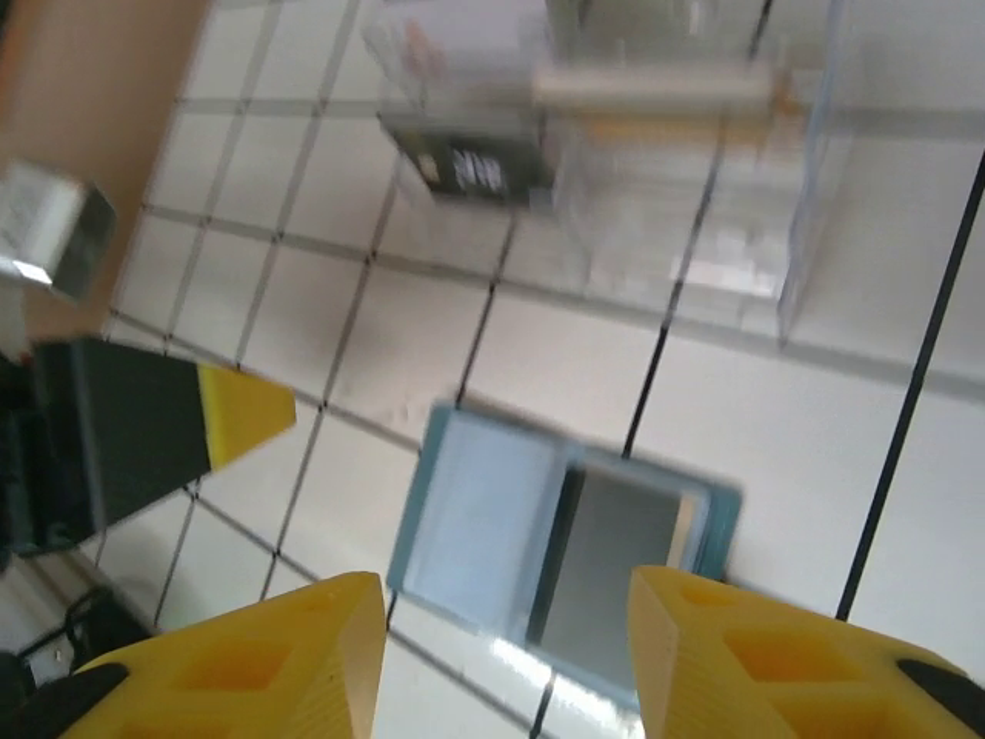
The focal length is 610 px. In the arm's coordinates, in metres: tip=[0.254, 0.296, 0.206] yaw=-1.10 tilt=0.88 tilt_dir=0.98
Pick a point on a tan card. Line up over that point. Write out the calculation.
Tan card: at (662, 86)
Spot straight below the gripper: (741, 564)
Error right in the image ≈ 0.015 m, after correcting for the viewing angle (in raw pixels, the point is left of the landing spot)
Error up in the image ≈ 0.148 m
Image right, in the arm's axes = (cos(yaw), sin(yaw)) = (cos(-1.10), sin(-1.10)) = (0.454, -0.891)
Image up, in the arm's axes = (-sin(yaw), cos(yaw)) = (0.891, 0.454)
Move = error right · image right + error up · image up = 0.015 · (0.454, -0.891) + 0.148 · (0.891, 0.454) = (0.139, 0.054) m
Target = tip + move = (0.254, 0.296) + (0.139, 0.054) = (0.393, 0.350) m
Length of the move = √(0.139² + 0.054²) = 0.149 m
Lined up already (within 0.02 m)? 0.149 ≥ 0.02, so no
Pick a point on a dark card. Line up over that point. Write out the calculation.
Dark card: at (470, 159)
Spot straight below the gripper: (741, 564)
Error right in the image ≈ -0.083 m
Error up in the image ≈ 0.181 m
Image right, in the arm's axes = (cos(yaw), sin(yaw)) = (cos(-1.10), sin(-1.10)) = (0.454, -0.891)
Image up, in the arm's axes = (-sin(yaw), cos(yaw)) = (0.891, 0.454)
Move = error right · image right + error up · image up = -0.083 · (0.454, -0.891) + 0.181 · (0.891, 0.454) = (0.124, 0.156) m
Target = tip + move = (0.254, 0.296) + (0.124, 0.156) = (0.378, 0.452) m
Length of the move = √(0.124² + 0.156²) = 0.199 m
Lined up already (within 0.02 m)? 0.199 ≥ 0.02, so no
